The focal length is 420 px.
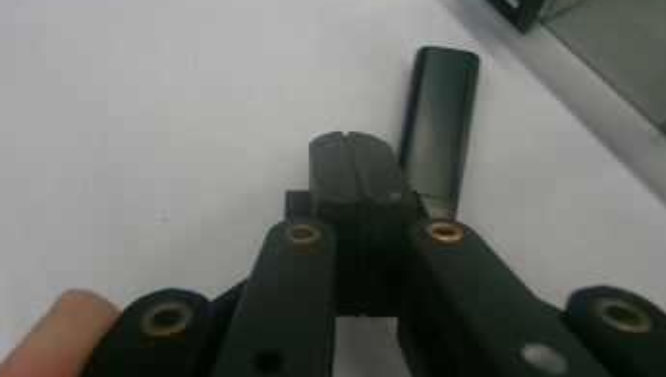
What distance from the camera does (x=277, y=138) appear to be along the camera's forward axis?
12.0 centimetres

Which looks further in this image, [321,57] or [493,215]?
[321,57]

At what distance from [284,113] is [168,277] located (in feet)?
0.18

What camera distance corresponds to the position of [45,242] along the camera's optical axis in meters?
0.11

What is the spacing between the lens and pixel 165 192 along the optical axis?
0.12 meters

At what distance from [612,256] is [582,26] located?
2.43 inches

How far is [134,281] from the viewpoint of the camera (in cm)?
10.7

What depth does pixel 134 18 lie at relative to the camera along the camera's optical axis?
0.14 m

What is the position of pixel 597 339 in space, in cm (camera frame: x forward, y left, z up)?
(5.6, -3.4, -2.0)

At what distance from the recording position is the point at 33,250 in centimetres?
11.1

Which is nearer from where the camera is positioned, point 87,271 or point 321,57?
point 87,271

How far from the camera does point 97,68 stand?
13.5 cm

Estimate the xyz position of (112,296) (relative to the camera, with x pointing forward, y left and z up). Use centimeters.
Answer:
(10.5, 5.6, -2.8)

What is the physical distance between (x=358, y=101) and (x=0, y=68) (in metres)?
0.12

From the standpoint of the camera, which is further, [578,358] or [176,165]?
[176,165]

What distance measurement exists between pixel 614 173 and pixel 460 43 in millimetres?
56

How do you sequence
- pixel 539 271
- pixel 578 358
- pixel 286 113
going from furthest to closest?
pixel 286 113, pixel 539 271, pixel 578 358

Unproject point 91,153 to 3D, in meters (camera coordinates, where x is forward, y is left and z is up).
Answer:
(0.122, 0.072, 0.010)

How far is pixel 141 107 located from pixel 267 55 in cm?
4.3

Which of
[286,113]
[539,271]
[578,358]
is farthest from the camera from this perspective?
[286,113]

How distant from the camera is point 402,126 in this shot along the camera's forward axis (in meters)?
0.12

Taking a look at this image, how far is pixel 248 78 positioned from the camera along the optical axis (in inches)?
5.09

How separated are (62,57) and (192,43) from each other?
46mm
